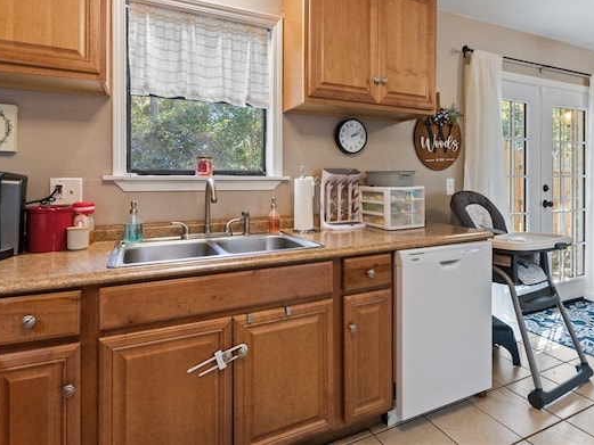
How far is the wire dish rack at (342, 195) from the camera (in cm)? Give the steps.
Endpoints: (340, 168), (340, 230)
True size ≈ 37.8 cm
Apparent size = 230 - 168 = 62 px
Focal length ≈ 370 px
Distance from the camera = focal length × true size / apparent size = 370 × 37.8 / 62 = 225.6 cm
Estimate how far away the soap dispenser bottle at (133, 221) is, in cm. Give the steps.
Endpoints: (133, 200), (133, 243)
True size ≈ 20.0 cm
Apparent size = 243 - 200 = 43 px
Distance from the camera = focal length × true size / apparent size = 370 × 20.0 / 43 = 172.1 cm
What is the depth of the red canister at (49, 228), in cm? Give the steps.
Endpoints: (49, 204), (49, 252)
True size ≈ 19.7 cm
Apparent size = 252 - 204 = 48 px
Distance from the camera = focal length × true size / apparent size = 370 × 19.7 / 48 = 151.9 cm
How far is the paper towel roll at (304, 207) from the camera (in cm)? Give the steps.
Endpoints: (304, 176), (303, 232)
True size ≈ 30.9 cm
Apparent size = √((304 - 303)² + (232 - 176)²) = 56 px
Distance from the camera = focal length × true size / apparent size = 370 × 30.9 / 56 = 204.2 cm
